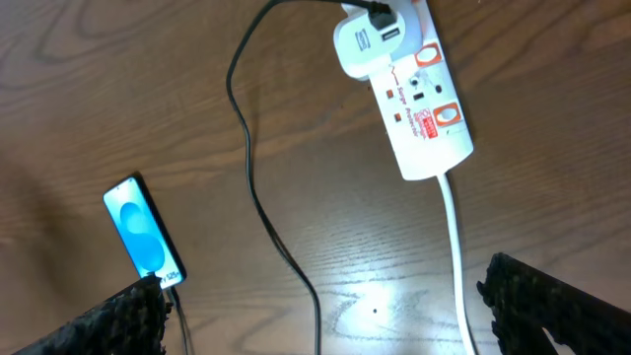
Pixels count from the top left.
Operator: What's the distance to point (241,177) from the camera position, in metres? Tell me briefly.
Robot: The distance from the camera to point (241,177) is 0.381 metres.
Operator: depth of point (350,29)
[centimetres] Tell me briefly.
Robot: From the viewpoint of this photo, point (350,29) is 25.6 centimetres away.
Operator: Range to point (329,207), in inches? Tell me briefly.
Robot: The depth of point (329,207) is 13.7 inches.
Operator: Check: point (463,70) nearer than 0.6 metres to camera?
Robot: Yes
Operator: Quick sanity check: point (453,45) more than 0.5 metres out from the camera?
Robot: No
